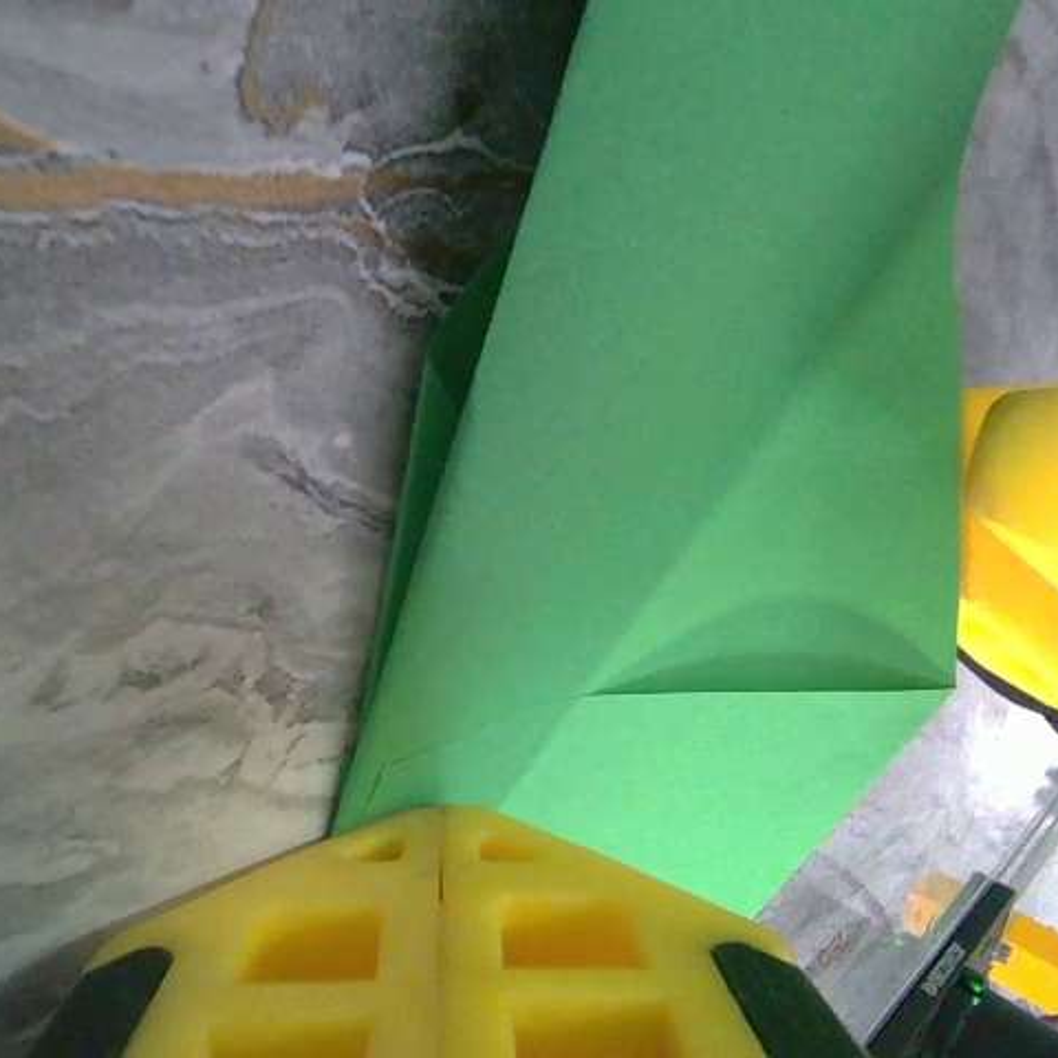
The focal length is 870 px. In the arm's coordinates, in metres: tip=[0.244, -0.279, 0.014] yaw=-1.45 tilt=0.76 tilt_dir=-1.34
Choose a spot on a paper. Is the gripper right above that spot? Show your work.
Paper: at (697, 441)
Where the gripper would land: (423, 848)
Error right in the picture ≈ 0.037 m
Error up in the picture ≈ 0.039 m
Picture right, in the arm's axes = (cos(yaw), sin(yaw)) = (cos(-1.45), sin(-1.45)) = (0.121, -0.993)
Picture up, in the arm's axes = (-sin(yaw), cos(yaw)) = (0.993, 0.121)
Move = error right × picture right + error up × picture up = 0.037 × (0.121, -0.993) + 0.039 × (0.993, 0.121) = (0.043, -0.032) m
New position = tip + move = (0.244, -0.279) + (0.043, -0.032) = (0.287, -0.311) m
Distance to move = √(0.043² + (-0.032)²) = 0.054 m
Lined up (within 0.02 m)? 0.054 ≥ 0.02, so no
